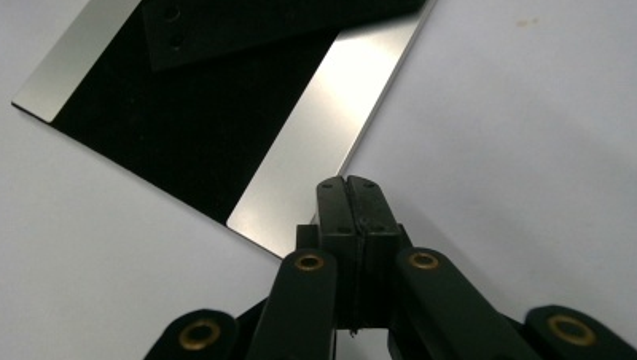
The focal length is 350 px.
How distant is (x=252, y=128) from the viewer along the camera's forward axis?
0.482ft

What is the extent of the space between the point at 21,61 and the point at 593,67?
26.6 centimetres

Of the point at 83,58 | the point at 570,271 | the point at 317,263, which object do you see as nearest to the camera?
the point at 317,263

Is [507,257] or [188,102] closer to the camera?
[507,257]

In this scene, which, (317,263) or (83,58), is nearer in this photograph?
(317,263)

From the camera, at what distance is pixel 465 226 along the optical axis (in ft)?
0.409

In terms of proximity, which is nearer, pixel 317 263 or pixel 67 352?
pixel 317 263

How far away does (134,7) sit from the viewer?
6.97 inches

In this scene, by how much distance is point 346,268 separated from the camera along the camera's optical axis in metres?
0.076

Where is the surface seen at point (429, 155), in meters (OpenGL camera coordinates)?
(0.043, 0.010, -0.134)

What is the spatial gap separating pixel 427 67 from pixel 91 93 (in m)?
0.156

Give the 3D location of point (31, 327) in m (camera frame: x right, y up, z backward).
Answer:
(-0.115, -0.059, -0.137)

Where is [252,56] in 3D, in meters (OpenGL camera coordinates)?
(-0.030, 0.056, -0.156)

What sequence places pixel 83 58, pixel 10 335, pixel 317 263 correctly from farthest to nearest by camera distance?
pixel 83 58
pixel 10 335
pixel 317 263

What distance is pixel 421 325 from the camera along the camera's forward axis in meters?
0.058

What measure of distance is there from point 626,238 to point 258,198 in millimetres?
130

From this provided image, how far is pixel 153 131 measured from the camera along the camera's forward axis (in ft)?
0.502

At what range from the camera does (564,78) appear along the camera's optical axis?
0.443ft

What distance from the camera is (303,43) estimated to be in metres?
0.155

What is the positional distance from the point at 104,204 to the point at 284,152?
0.267ft

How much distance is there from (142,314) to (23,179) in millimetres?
90

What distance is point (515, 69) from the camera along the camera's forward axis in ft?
0.455
